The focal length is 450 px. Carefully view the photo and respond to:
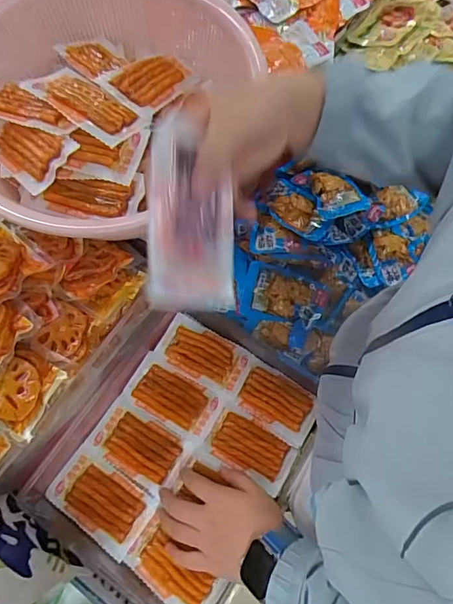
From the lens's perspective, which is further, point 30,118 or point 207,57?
point 207,57

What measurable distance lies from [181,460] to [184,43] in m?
0.50

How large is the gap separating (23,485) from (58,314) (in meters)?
0.22

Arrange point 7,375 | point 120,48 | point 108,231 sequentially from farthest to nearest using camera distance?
point 120,48 > point 7,375 > point 108,231

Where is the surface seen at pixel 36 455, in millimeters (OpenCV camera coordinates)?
(-224, 181, 543)

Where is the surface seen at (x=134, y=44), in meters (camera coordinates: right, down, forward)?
(-0.112, -0.314, 0.535)

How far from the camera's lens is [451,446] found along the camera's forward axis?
201 mm

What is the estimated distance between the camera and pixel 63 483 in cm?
55.0

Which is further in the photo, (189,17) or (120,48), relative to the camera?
(120,48)

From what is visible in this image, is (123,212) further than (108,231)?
Yes

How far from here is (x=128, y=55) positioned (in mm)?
547

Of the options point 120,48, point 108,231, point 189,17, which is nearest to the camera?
point 108,231

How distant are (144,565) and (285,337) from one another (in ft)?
0.98

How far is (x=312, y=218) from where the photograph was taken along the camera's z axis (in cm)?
56.3

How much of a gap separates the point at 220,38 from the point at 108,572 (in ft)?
1.97

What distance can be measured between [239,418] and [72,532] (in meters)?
0.23

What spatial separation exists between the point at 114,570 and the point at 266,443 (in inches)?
8.46

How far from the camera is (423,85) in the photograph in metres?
0.33

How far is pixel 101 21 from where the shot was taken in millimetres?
511

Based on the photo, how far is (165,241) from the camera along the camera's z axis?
0.29 metres

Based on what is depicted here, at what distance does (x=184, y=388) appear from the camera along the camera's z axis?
0.58 metres

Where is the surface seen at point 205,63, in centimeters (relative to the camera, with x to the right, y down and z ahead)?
(-2.5, -28.3, 52.0)

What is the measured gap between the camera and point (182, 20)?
496 mm
